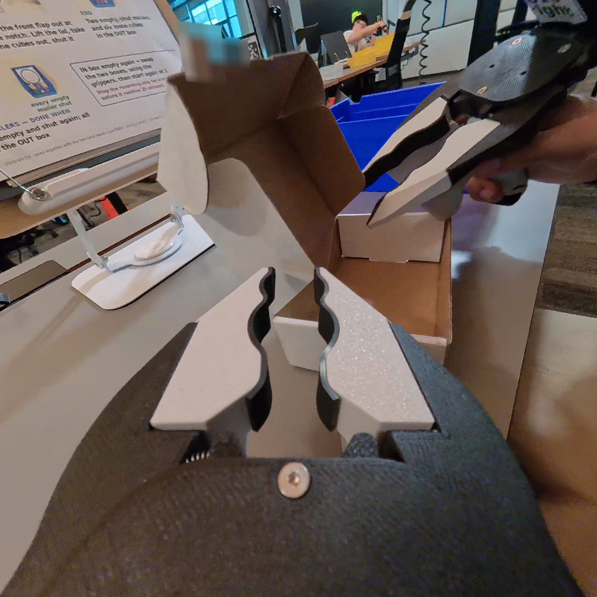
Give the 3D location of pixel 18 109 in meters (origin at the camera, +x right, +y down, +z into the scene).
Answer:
(-0.244, -0.164, 0.232)

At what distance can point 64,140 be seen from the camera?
0.251m

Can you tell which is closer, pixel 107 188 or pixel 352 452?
pixel 352 452

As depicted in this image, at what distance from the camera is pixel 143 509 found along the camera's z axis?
0.046 m

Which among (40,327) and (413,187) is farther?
(40,327)

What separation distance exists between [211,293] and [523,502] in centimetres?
30.3

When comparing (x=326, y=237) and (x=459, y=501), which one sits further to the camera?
(x=326, y=237)

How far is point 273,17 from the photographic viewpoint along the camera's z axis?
1091 mm

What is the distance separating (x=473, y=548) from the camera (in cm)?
4.2

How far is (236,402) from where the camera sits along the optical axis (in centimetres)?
6.8

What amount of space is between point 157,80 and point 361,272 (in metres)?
0.322

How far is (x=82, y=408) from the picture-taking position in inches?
9.03

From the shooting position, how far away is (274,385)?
208 mm

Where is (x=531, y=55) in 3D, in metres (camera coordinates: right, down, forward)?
(0.153, -0.161, 0.176)

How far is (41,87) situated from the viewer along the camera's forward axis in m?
0.244

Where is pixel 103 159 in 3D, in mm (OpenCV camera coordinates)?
(-196, -141, 270)

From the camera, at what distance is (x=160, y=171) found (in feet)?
0.522

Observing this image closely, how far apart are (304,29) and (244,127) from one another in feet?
9.307

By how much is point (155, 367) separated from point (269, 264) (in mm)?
133

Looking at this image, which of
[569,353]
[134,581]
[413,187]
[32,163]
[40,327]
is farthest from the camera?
[40,327]

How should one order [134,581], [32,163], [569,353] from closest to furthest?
[134,581]
[32,163]
[569,353]

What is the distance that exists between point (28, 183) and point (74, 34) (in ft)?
0.534

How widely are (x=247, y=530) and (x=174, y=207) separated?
1.592 feet
